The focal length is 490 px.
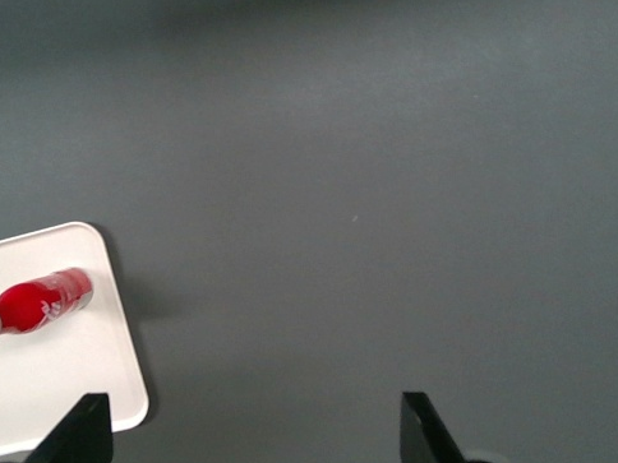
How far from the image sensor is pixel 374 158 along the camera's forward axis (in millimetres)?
583

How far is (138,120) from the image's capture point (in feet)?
1.89

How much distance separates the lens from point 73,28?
56.5cm

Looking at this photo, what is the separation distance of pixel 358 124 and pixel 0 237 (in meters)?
0.46

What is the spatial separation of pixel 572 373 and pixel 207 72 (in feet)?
1.86

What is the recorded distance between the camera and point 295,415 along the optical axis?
1.987ft

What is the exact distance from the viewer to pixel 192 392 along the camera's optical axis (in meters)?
0.60

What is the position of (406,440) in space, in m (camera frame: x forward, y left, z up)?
(0.128, -0.025, -0.054)

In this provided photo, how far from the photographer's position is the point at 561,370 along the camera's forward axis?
0.61m

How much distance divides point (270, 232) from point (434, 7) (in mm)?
323

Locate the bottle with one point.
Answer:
(27, 306)

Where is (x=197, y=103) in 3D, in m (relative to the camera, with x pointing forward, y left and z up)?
(0.575, 0.132, 0.151)

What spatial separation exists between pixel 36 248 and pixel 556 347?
0.64 metres

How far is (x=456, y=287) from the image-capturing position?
59.6cm

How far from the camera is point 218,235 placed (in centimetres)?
58.7
